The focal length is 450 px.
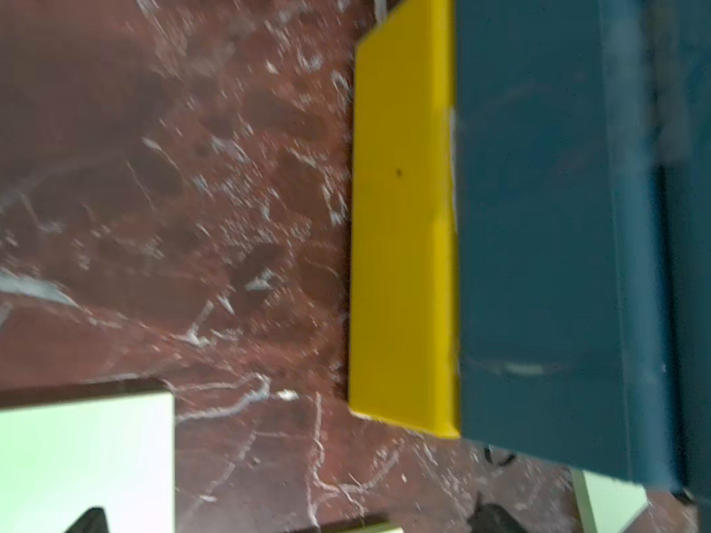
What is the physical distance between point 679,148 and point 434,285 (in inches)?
3.57

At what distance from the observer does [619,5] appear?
15.9 cm

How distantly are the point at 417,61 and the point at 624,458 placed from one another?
17.3 centimetres

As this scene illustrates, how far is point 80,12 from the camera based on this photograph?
0.188 m

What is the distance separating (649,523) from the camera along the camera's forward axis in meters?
0.440

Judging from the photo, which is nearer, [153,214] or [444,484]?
[153,214]

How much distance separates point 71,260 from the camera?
176mm

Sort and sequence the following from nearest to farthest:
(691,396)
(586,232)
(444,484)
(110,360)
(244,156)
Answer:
(691,396) → (586,232) → (110,360) → (244,156) → (444,484)

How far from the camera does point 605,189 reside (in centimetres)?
15.3

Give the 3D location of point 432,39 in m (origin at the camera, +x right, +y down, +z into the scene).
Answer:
(0.034, -0.099, 0.218)

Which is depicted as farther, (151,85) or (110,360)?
(151,85)

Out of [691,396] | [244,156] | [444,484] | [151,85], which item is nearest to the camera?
[691,396]

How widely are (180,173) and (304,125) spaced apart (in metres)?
0.081

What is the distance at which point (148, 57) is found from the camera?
0.206 m

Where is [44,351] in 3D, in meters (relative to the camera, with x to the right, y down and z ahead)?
(-0.127, 0.033, 0.167)

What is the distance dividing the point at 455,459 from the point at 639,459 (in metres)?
0.178

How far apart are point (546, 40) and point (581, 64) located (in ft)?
0.062

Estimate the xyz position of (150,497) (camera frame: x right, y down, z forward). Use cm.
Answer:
(-8.7, 9.1, 17.8)

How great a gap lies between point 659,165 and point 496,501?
0.815ft

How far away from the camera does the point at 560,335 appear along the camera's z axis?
0.159m

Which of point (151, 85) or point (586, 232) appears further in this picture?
point (151, 85)

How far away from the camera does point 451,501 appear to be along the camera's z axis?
297 mm

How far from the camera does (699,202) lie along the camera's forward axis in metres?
0.137
